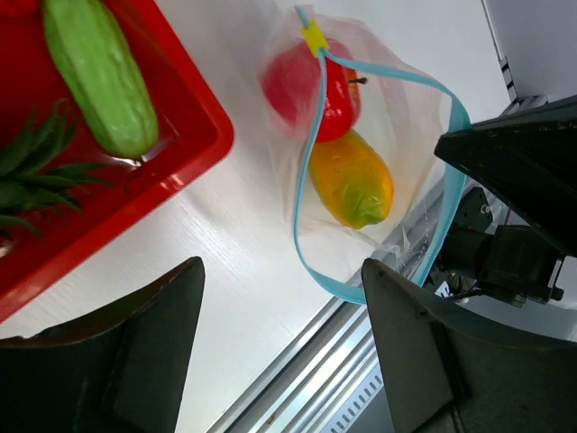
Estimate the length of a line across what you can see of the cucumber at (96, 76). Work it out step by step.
True size ≈ 4.7 cm
Endpoints: (69, 90), (133, 58)
Size in pixels = √((133 − 69)² + (90 − 58)²) = 72 px
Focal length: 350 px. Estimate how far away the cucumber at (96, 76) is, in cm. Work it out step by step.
Distance from the camera = focal length × true size / size in pixels = 350 × 4.7 / 72 = 22.8 cm
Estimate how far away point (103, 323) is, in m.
0.077
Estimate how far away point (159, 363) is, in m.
0.094
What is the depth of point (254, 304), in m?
0.369
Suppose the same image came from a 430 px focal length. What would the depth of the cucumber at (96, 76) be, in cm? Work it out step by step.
Distance from the camera = focal length × true size / size in pixels = 430 × 4.7 / 72 = 28.1 cm
